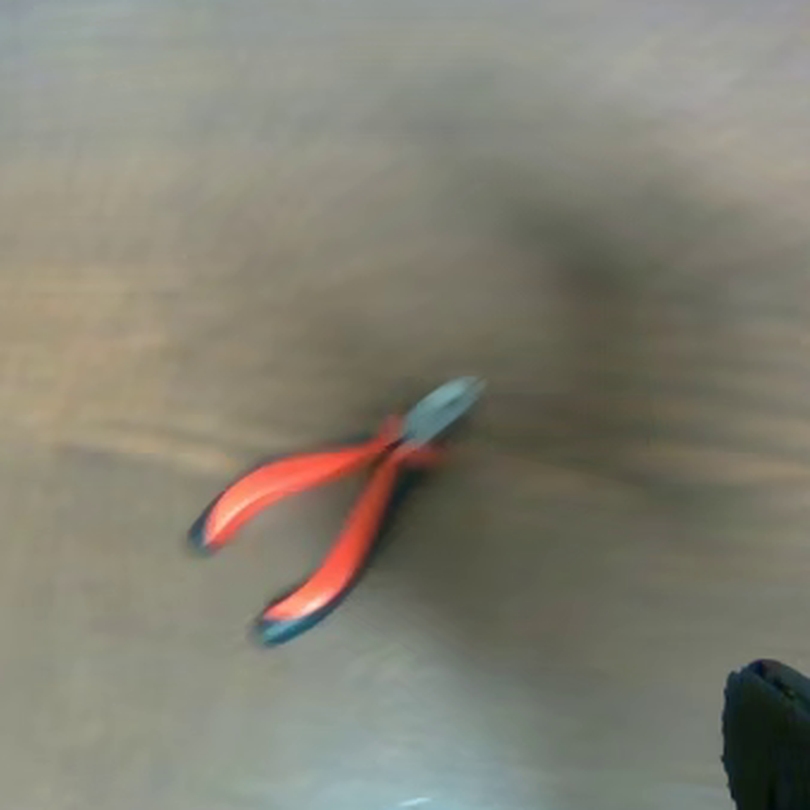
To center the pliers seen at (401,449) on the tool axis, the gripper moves 1.9 cm right and 5.0 cm down.
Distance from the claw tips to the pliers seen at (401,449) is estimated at 16.9 cm.
